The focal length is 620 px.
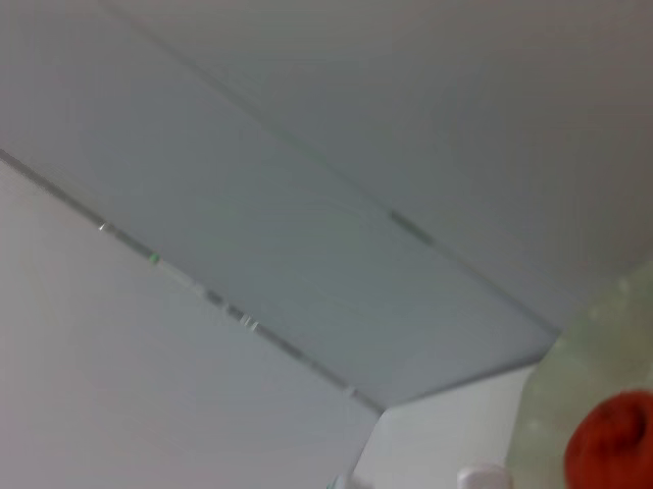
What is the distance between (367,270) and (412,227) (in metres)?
0.105

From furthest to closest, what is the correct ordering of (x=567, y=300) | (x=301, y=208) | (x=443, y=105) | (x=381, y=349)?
(x=381, y=349)
(x=301, y=208)
(x=567, y=300)
(x=443, y=105)

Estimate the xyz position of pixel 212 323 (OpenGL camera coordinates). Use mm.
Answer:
(-170, -109, -871)

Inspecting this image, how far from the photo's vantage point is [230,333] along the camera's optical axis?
0.876 metres

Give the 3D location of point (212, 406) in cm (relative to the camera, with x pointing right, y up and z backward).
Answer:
(-16.4, -21.8, -84.1)

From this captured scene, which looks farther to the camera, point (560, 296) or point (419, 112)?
point (560, 296)

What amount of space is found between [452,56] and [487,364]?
0.388 m

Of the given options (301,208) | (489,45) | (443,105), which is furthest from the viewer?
(301,208)

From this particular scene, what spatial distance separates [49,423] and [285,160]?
47.5 cm

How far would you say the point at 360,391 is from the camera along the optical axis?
3.002ft

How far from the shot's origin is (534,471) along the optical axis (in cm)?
42.2

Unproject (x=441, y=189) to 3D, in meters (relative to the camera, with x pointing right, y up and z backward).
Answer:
(0.087, 0.045, -0.499)

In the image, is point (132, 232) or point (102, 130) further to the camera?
point (132, 232)

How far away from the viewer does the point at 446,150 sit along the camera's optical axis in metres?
0.462

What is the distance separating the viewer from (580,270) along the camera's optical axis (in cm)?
49.8

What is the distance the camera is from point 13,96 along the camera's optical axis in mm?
697

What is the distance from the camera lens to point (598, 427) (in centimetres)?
36.1

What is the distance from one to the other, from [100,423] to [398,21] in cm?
63.5

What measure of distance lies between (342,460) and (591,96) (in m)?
0.657

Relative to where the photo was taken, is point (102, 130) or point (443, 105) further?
point (102, 130)

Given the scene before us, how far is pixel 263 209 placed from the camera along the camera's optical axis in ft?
2.113

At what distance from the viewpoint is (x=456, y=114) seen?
432 mm

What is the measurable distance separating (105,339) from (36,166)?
24.5 centimetres
